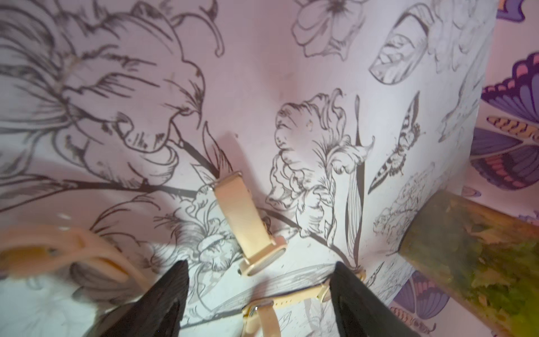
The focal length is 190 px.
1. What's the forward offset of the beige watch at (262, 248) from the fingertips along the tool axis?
0.012m.
